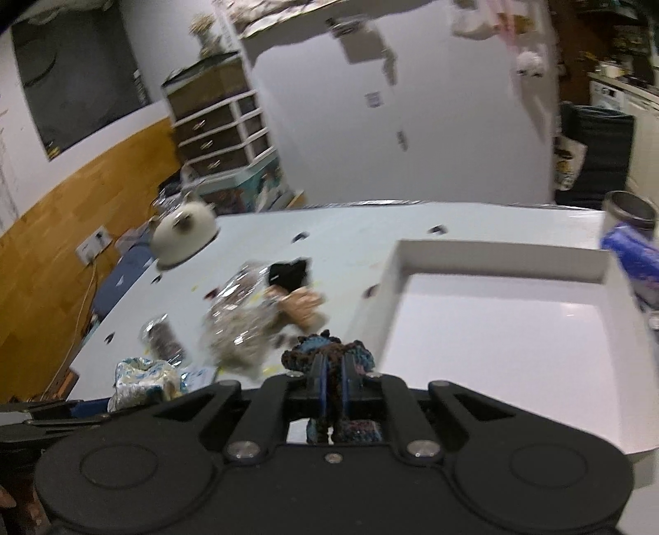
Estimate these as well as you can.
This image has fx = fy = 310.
* **measured depth of the white tray @ (493, 329):** 330 millimeters
* **the point at (302, 24) camera depth:** 831 millimeters
* **the point at (181, 107) distance from viewpoint:** 1014 millimeters
